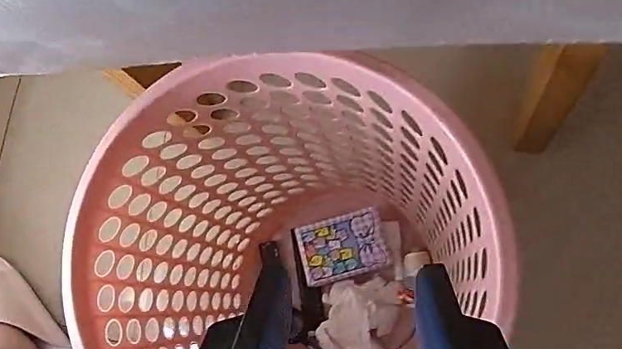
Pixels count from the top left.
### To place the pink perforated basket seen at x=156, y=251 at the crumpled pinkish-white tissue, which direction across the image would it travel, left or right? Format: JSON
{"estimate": "right"}

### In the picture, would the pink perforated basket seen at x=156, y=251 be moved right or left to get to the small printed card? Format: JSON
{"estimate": "right"}

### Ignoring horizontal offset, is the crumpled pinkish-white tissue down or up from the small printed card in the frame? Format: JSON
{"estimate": "down"}

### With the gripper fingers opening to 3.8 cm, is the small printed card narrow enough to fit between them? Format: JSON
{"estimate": false}

